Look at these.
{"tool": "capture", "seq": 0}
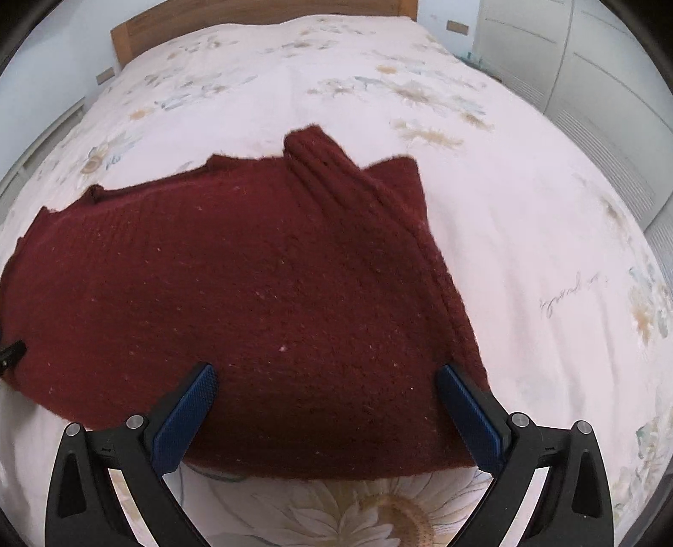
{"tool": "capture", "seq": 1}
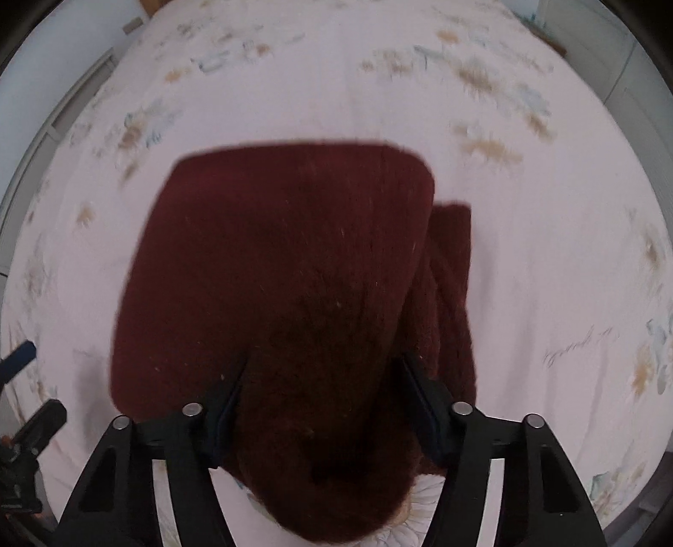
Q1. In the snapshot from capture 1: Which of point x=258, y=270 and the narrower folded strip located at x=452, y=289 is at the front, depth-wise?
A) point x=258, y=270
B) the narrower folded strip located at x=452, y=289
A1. A) point x=258, y=270

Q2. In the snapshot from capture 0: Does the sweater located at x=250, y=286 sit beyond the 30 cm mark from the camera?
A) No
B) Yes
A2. A) No

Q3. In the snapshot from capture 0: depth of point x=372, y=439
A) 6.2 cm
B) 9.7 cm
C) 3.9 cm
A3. B) 9.7 cm

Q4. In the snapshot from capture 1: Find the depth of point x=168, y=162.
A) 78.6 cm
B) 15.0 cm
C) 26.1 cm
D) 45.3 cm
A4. C) 26.1 cm

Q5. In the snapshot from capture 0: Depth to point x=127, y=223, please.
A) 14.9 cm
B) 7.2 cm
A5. A) 14.9 cm

